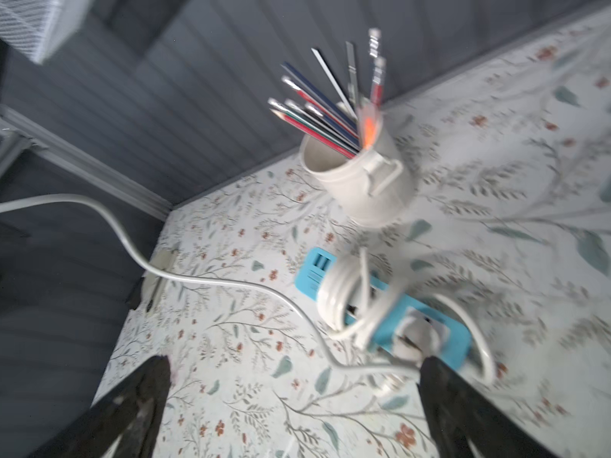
farther from viewpoint point column 426, row 259 vs point column 414, row 436 ... Point column 426, row 259.
point column 135, row 433 z distance from camera ... 7.3 cm.
more remote of point column 478, row 57 and point column 207, row 298 ... Point column 207, row 298.
camera-to-point column 260, row 168 distance ... 56.8 cm.
depth at point column 129, row 148 ... 62.8 cm.
Distance (point column 414, row 436, point column 478, row 57) ... 41.6 cm.
